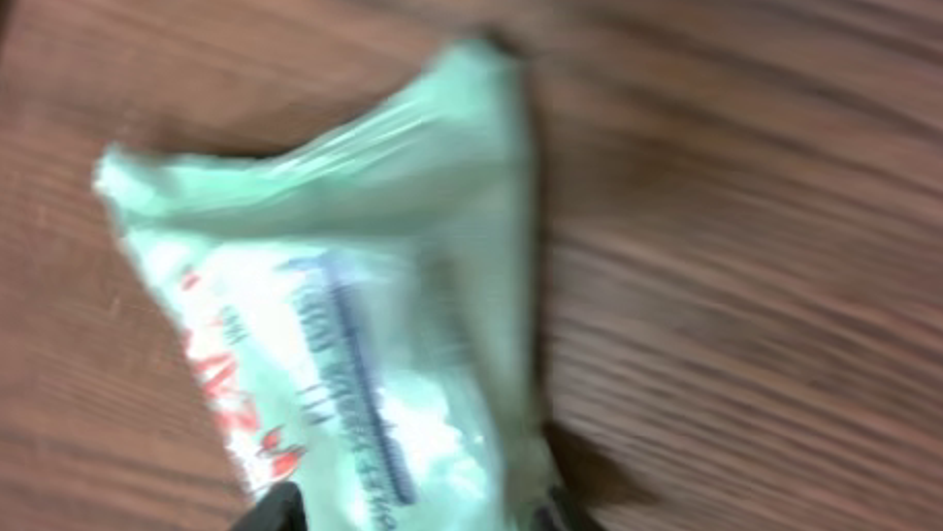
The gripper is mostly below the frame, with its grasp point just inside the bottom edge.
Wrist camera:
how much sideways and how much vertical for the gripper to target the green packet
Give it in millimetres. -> Adjust 15 mm to the left and 26 mm up.
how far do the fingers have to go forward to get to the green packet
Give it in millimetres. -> The green packet is 35 mm ahead.
